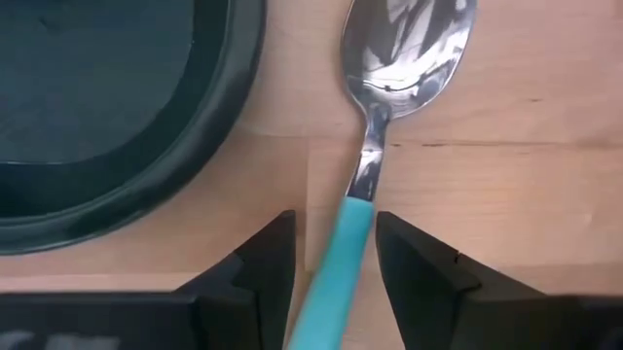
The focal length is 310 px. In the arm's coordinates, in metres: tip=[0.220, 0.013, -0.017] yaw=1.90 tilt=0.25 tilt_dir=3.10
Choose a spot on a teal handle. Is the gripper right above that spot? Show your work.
Teal handle: pixel (323, 316)
Where the gripper would land: (340, 227)
Gap right in the image ≈ -0.007 m
Gap up in the image ≈ -0.026 m
Image right, in the arm's axes = (cos(yaw), sin(yaw)) = (cos(1.90), sin(1.90)) = (-0.323, 0.946)
Image up, in the arm's axes = (-sin(yaw), cos(yaw)) = (-0.946, -0.323)
Move = gap right · image right + gap up · image up = -0.007 · (-0.323, 0.946) + (-0.026) · (-0.946, -0.323) = (0.027, 0.002) m
Goal = tip + move = (0.220, 0.013) + (0.027, 0.002) = (0.247, 0.015) m
Length of the move = √(0.027² + 0.002²) = 0.027 m
Lined up (within 0.02 m)? 0.027 ≥ 0.02, so no
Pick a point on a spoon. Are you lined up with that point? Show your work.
Spoon: pixel (405, 35)
Where the gripper would land: (340, 227)
Gap right in the image ≈ 0.018 m
Gap up in the image ≈ 0.063 m
Image right, in the arm's axes = (cos(yaw), sin(yaw)) = (cos(1.90), sin(1.90)) = (-0.323, 0.946)
Image up, in the arm's axes = (-sin(yaw), cos(yaw)) = (-0.946, -0.323)
Move = gap right · image right + gap up · image up = 0.018 · (-0.323, 0.946) + 0.063 · (-0.946, -0.323) = (-0.065, -0.003) m
Goal = tip + move = (0.220, 0.013) + (-0.065, -0.003) = (0.155, 0.010) m
Length of the move = √((-0.065)² + (-0.003)²) = 0.065 m
Lined up (within 0.02 m)? 0.065 ≥ 0.02, so no
